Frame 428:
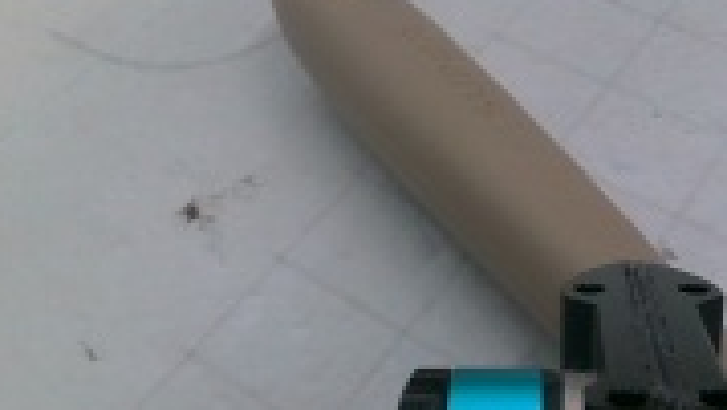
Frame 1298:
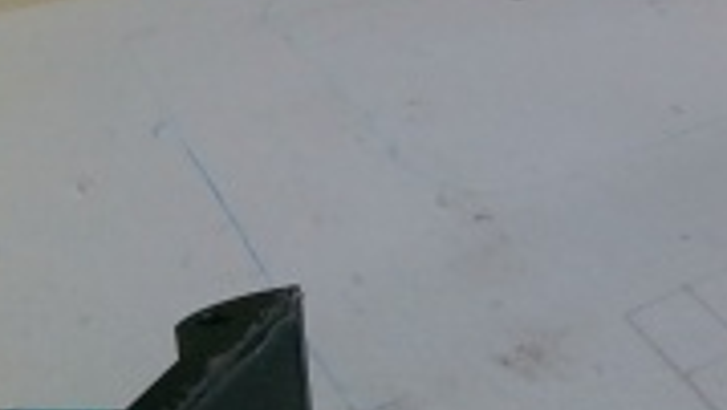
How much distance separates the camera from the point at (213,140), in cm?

29.4 cm

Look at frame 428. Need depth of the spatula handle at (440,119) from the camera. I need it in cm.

12.4 cm

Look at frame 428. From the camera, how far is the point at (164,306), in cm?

13.6 cm

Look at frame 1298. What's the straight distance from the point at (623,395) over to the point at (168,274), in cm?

12.3 cm

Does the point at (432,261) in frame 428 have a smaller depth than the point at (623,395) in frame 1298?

yes

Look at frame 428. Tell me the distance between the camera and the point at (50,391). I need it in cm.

13.0 cm

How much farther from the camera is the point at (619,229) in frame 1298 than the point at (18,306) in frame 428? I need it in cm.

9.6 cm

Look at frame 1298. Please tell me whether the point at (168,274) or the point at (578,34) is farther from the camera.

the point at (578,34)

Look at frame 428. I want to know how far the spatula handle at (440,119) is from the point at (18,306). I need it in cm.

6.8 cm

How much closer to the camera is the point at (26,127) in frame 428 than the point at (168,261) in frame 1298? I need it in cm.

8.4 cm

